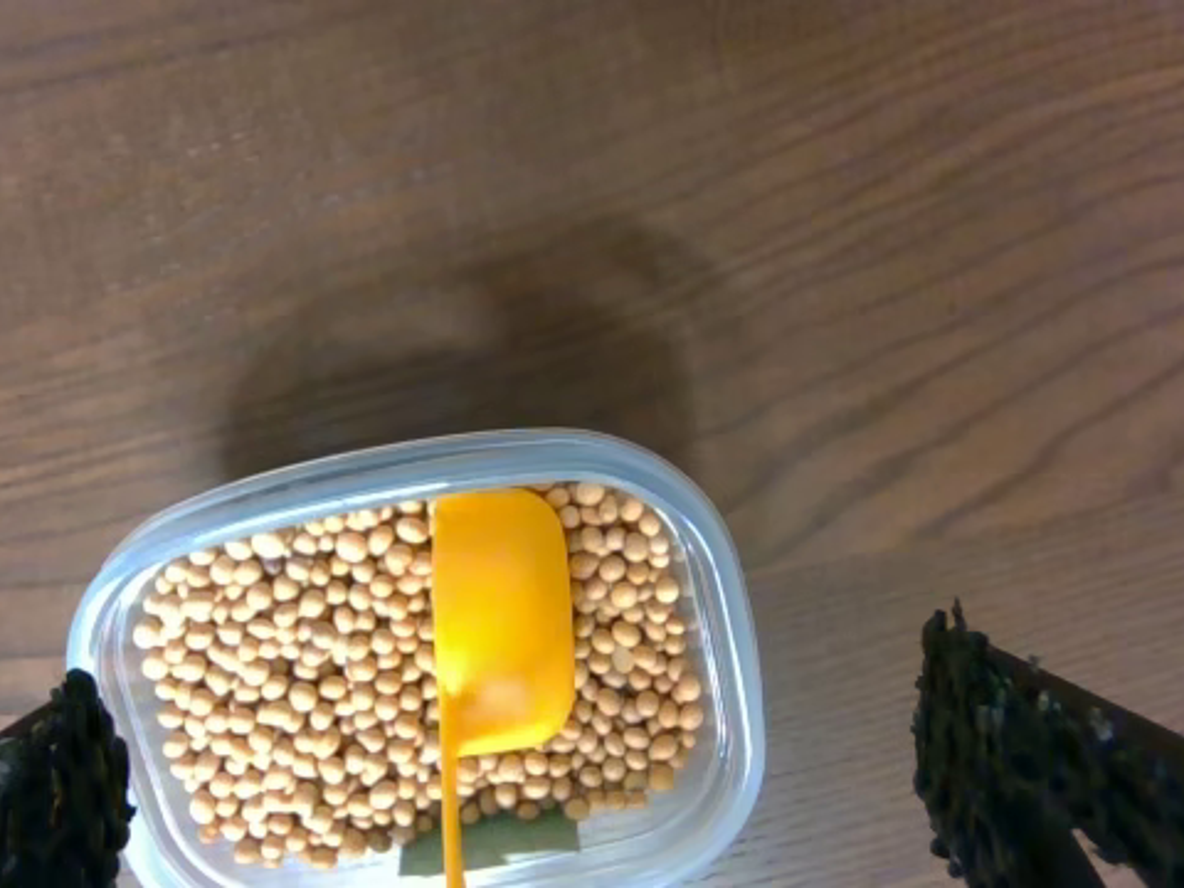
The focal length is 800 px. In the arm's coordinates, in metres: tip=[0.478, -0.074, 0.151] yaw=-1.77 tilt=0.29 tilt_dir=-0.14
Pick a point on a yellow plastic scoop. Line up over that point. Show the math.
Yellow plastic scoop: at (499, 580)
Where the gripper would land: (497, 536)
Error right in the picture ≈ 0.001 m
Error up in the picture ≈ -0.010 m
Picture right, in the arm's axes = (cos(yaw), sin(yaw)) = (cos(-1.77), sin(-1.77)) = (-0.198, -0.980)
Picture up, in the arm's axes = (-sin(yaw), cos(yaw)) = (0.980, -0.198)
Move = error right × picture right + error up × picture up = 0.001 × (-0.198, -0.980) + (-0.010) × (0.980, -0.198) = (-0.010, 0.001) m
New position = tip + move = (0.478, -0.074) + (-0.010, 0.001) = (0.468, -0.073) m
Distance to move = √((-0.010)² + 0.001²) = 0.010 m
Already lined up (within 0.02 m)? 0.010 < 0.02, so yes
